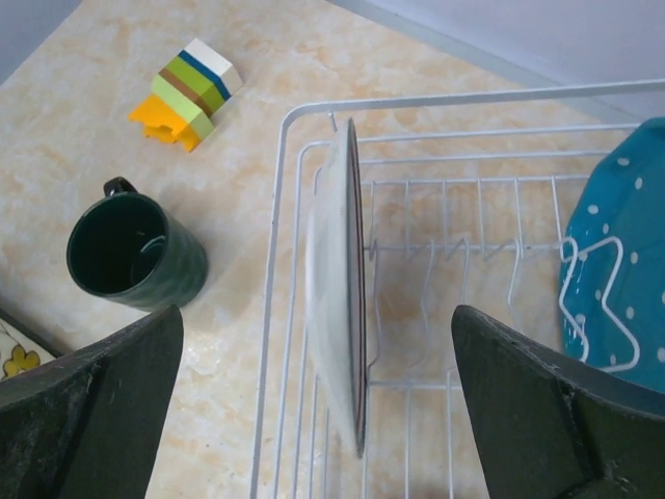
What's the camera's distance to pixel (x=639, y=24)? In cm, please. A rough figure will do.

35 centimetres

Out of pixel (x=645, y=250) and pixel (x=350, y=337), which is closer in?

Pixel (x=350, y=337)

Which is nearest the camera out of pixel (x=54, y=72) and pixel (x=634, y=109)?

Pixel (x=634, y=109)

